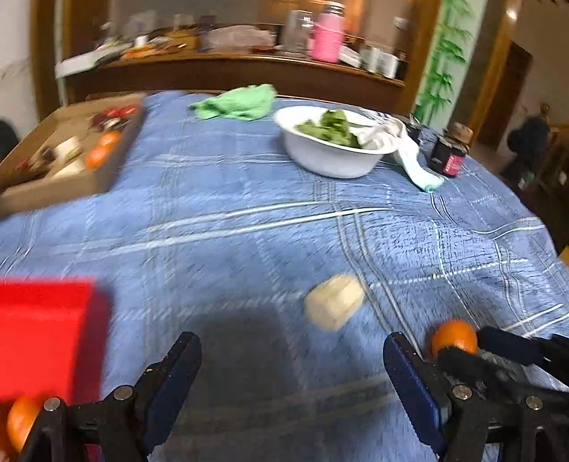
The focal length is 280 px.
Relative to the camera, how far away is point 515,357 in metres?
0.126

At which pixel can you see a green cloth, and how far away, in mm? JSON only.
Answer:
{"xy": [239, 101], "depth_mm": 442}

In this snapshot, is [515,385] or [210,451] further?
[210,451]

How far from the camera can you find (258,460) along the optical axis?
0.335 ft

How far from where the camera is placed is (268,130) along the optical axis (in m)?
0.409

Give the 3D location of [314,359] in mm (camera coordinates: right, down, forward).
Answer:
(18, 76, 151)

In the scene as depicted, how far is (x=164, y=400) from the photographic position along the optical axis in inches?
2.67

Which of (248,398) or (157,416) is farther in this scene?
(248,398)

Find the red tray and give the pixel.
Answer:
(20, 317)

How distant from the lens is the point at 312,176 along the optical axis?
315 mm

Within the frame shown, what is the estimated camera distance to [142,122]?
1.303ft

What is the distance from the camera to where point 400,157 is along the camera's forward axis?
33.5cm

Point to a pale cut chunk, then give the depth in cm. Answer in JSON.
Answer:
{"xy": [334, 301], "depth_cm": 15.8}

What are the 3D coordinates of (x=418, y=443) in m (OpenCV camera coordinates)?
(0.078, 0.122, 0.110)

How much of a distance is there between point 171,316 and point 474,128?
0.951 meters

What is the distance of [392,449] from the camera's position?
109 millimetres

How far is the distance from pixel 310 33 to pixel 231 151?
539 mm

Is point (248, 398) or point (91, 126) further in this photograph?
point (91, 126)

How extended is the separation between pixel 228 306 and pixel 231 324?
13mm

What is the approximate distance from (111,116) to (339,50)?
59.6 cm
